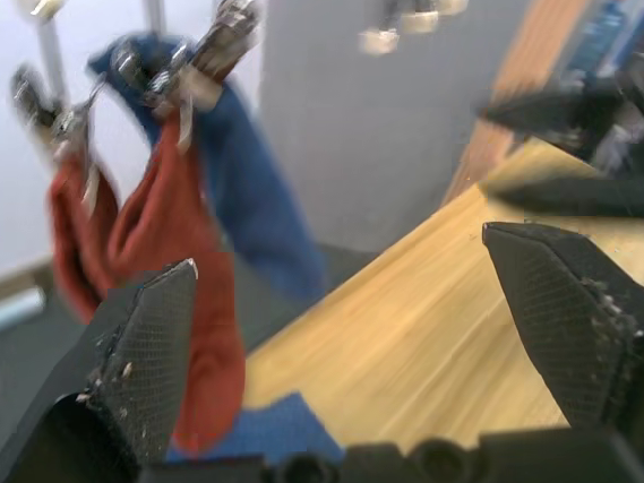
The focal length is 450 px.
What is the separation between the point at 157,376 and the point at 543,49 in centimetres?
51.0

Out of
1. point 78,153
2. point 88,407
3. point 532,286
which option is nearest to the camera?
point 88,407

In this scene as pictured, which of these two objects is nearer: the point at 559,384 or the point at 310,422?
the point at 559,384

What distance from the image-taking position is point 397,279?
0.385m

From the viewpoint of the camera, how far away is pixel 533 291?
8.8cm

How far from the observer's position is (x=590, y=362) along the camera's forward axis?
0.071 meters

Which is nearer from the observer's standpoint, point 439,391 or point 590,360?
point 590,360

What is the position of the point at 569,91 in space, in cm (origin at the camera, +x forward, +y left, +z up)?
(22.3, -12.4, 7.6)

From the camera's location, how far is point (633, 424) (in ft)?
0.212

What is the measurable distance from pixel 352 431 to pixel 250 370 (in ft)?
0.264

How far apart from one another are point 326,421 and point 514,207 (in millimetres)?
190

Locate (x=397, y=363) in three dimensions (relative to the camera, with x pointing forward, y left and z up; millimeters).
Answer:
(330, -56, -90)

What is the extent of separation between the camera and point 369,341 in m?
0.340

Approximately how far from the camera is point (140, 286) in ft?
0.269

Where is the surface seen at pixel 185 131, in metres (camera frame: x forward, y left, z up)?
(0.159, 0.050, 0.040)

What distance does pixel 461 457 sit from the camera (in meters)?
0.053

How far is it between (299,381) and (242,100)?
20.0 centimetres

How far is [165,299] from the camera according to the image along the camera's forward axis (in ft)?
0.284

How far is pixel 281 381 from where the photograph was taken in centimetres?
30.8

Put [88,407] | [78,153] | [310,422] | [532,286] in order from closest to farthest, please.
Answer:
[88,407], [532,286], [78,153], [310,422]

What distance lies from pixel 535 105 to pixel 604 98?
0.098 feet

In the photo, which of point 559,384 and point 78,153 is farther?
point 78,153
